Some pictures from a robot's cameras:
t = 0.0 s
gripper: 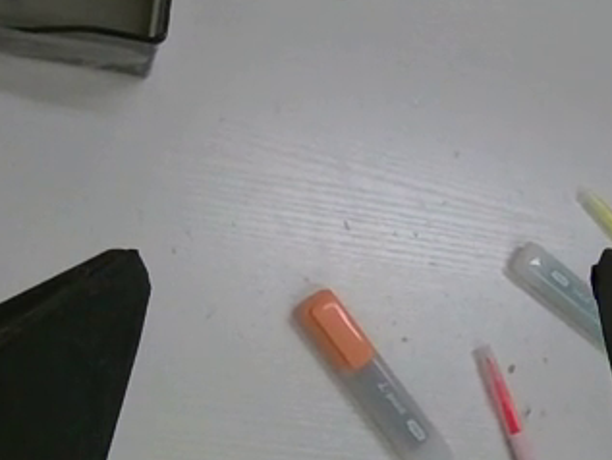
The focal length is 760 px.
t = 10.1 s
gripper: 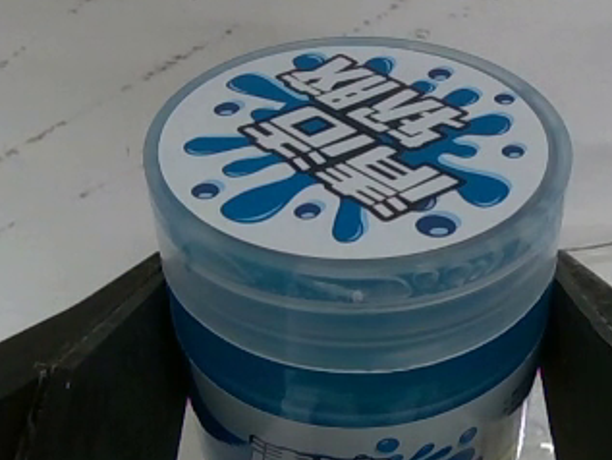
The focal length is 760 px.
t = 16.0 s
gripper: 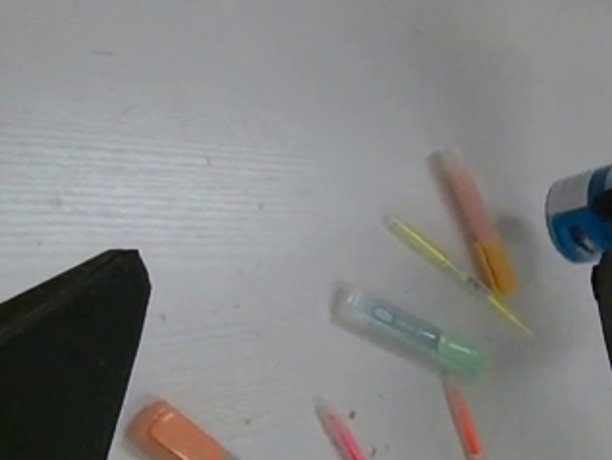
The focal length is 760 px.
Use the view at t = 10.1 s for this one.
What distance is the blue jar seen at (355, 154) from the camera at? 10.8 centimetres.
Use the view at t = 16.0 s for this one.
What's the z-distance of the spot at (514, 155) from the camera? 59.1 centimetres.
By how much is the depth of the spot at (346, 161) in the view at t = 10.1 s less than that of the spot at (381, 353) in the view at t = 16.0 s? 37.3 centimetres.
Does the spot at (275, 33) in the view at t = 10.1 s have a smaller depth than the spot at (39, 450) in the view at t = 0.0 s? No.
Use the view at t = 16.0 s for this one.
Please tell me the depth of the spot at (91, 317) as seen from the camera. 13.1 centimetres.
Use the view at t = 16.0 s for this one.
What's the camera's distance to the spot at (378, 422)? 46.8 centimetres.
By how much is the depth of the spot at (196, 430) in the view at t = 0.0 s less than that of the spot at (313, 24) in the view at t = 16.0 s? 11.5 centimetres.
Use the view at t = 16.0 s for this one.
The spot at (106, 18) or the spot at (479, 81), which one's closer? The spot at (106, 18).
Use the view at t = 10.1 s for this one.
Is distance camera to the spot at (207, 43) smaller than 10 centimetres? No.
